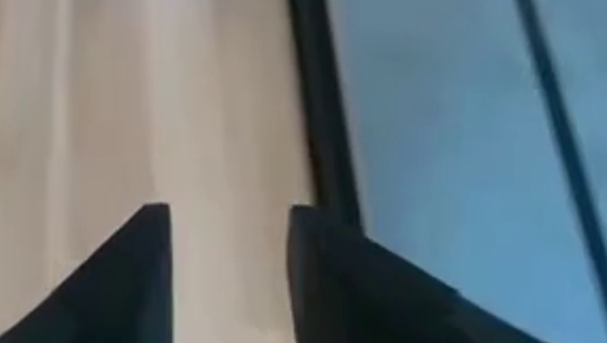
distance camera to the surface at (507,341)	0.07 m
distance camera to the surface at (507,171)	1.74 m
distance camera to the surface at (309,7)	0.46 m
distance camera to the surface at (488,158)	1.72 m
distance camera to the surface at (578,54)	2.03 m
